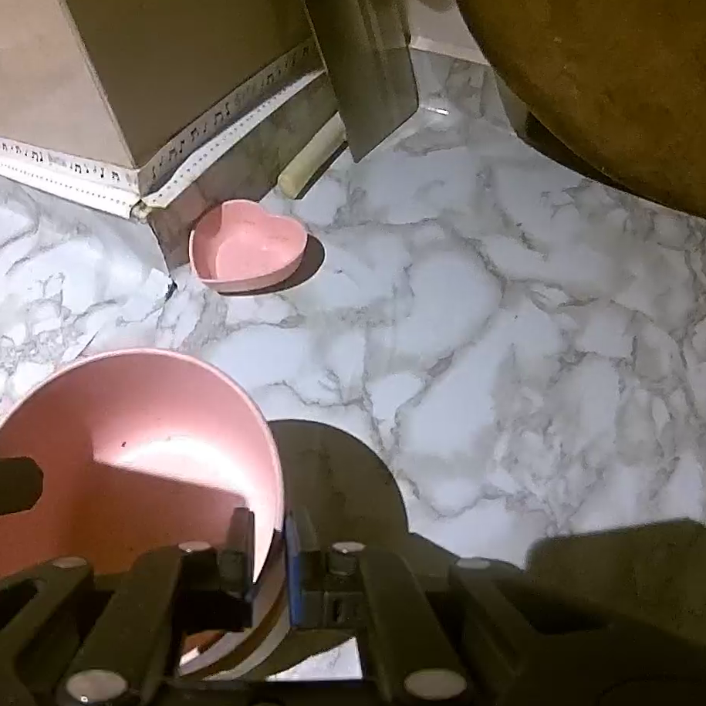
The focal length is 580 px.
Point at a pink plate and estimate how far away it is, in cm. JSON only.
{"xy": [244, 249], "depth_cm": 35.7}
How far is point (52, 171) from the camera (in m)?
0.360
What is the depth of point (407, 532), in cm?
24.8
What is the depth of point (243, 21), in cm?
30.9
